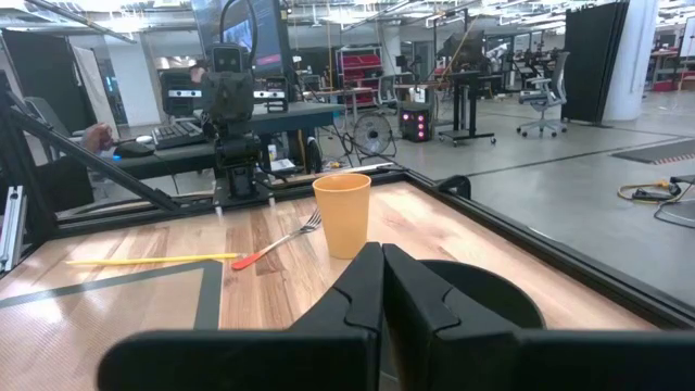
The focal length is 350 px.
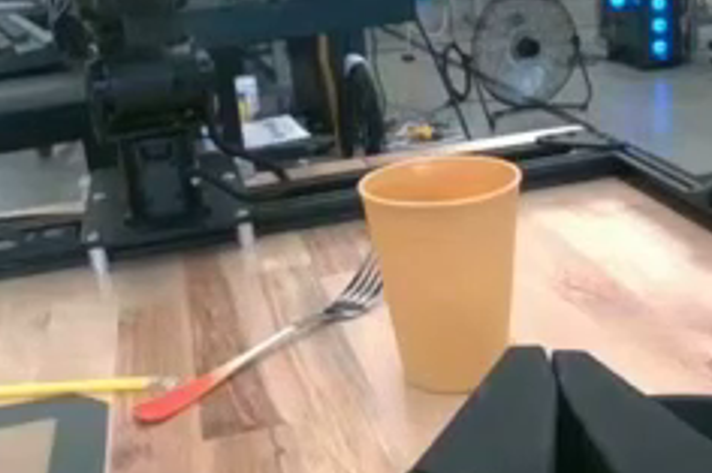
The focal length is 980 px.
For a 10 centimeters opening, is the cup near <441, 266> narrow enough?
yes

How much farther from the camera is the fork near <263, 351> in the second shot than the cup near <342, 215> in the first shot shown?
9.1 centimeters

